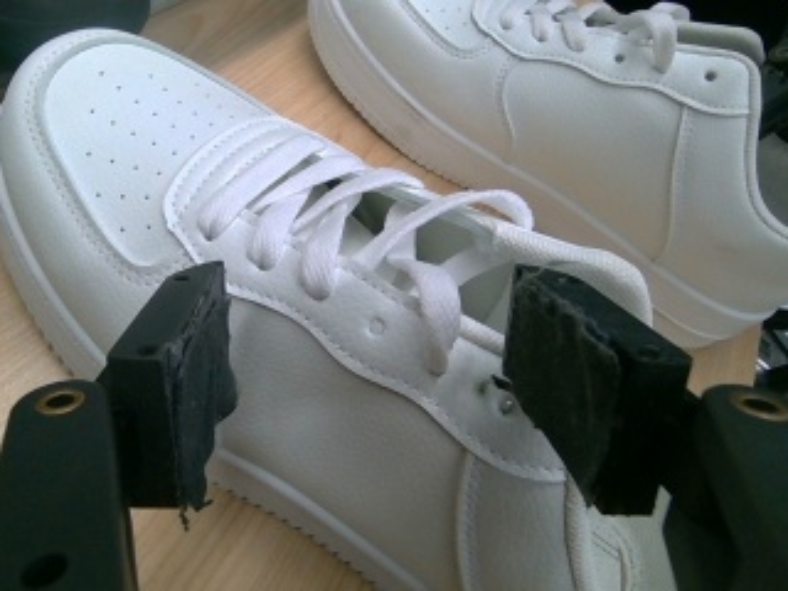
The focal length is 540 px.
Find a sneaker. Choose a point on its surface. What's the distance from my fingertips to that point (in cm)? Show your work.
Where the fingertips would meet: pixel (363, 305), depth ≈ 11.2 cm
Sneaker: pixel (156, 178), depth ≈ 14.6 cm
Ahead = object depth − fingertip depth = 14.6 − 11.2 = 3.4 cm
Right of the fingertips ≈ -5.3 cm
Down from the fingertips ≈ -3.4 cm
Total distance = √(ahead² + right² + down²) = √(3.4² + (-5.3)² + (-3.4)²) = 7.2 cm
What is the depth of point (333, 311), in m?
0.125
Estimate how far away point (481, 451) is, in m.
0.113
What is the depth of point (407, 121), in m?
0.261
